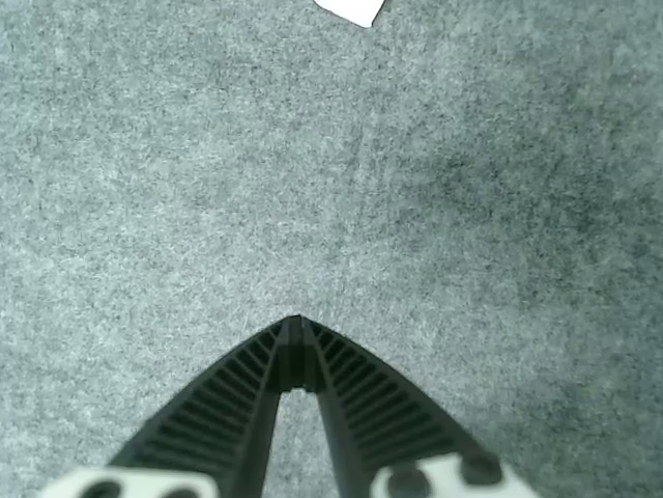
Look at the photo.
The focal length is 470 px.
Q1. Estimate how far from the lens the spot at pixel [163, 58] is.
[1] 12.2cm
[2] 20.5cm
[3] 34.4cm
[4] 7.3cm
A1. 2

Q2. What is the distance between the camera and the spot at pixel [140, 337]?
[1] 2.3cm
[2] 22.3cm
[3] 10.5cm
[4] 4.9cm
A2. 2

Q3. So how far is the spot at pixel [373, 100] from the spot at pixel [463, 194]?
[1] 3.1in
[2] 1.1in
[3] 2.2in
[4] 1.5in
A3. 3

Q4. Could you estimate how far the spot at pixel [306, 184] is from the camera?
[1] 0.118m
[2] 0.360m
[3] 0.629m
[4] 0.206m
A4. 4

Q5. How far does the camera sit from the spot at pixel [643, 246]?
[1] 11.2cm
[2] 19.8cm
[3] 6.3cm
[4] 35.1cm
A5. 2

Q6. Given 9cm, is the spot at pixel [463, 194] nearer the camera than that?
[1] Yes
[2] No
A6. 2

